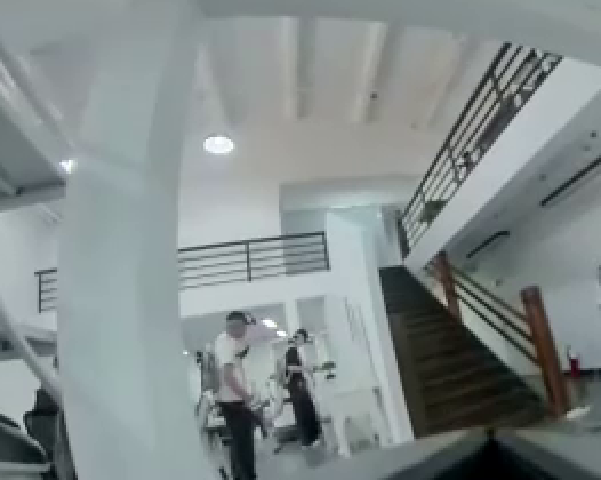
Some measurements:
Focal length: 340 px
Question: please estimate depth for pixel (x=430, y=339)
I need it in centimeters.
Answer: ~385.9 cm

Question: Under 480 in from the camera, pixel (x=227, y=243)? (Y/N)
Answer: Y

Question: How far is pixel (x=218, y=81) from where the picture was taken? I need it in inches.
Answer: ~235.0 in

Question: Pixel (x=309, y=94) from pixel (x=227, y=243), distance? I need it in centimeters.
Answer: ~311.5 cm

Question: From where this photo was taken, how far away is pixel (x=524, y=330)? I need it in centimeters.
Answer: ~317.2 cm

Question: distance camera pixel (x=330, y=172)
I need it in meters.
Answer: ~7.262 m

